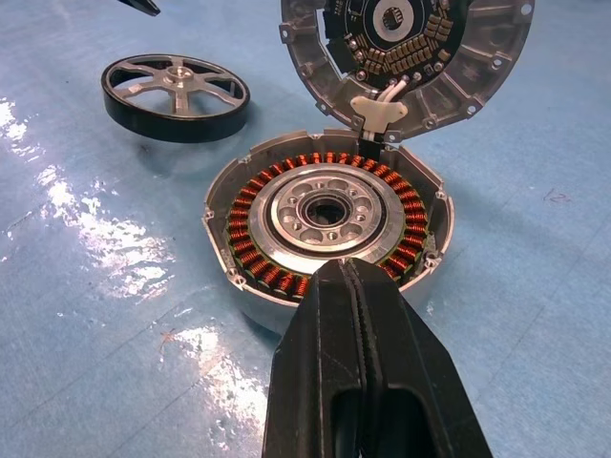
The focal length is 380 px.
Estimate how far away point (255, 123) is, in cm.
24.7
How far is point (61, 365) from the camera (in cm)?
14.8
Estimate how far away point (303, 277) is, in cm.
13.5
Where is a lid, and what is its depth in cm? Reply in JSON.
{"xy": [402, 69], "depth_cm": 15.3}
